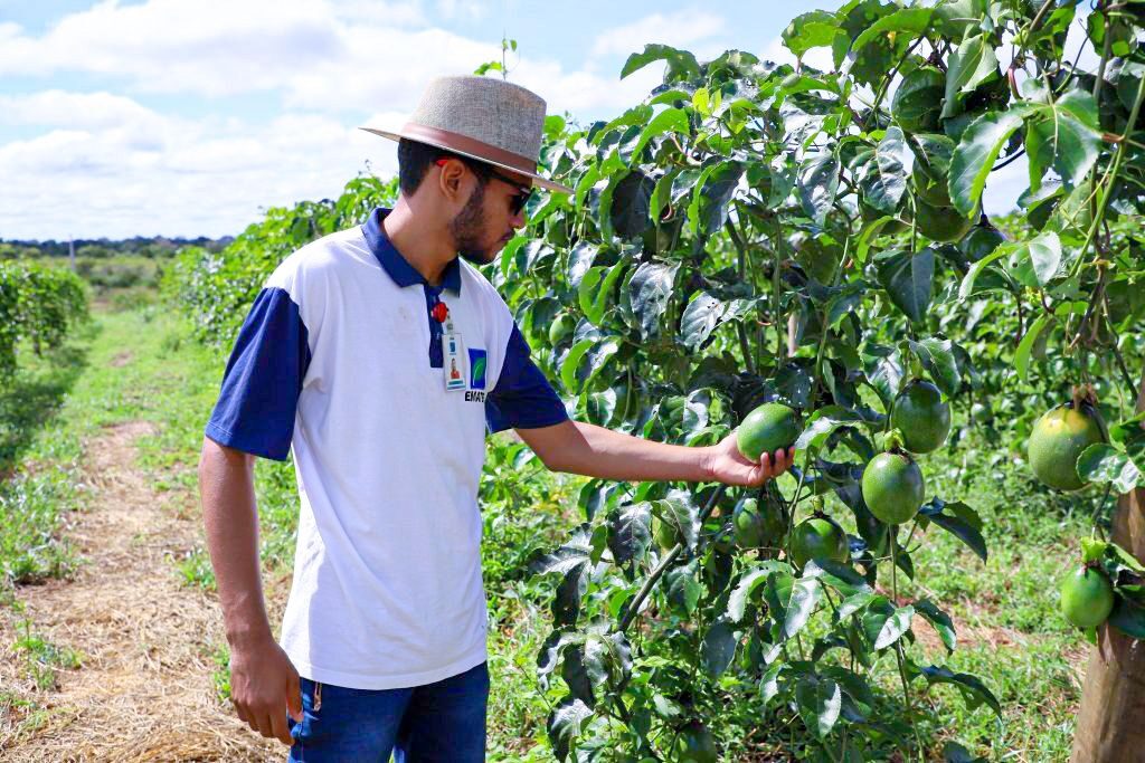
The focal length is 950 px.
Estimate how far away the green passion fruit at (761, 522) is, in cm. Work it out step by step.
Edges: (732, 523), (784, 523)
Real size ≈ 9.4 cm
Size in pixels = 784 - 732 = 52 px
Depth = focal length × real size / size in pixels = 950 × 9.4 / 52 = 171.7 cm
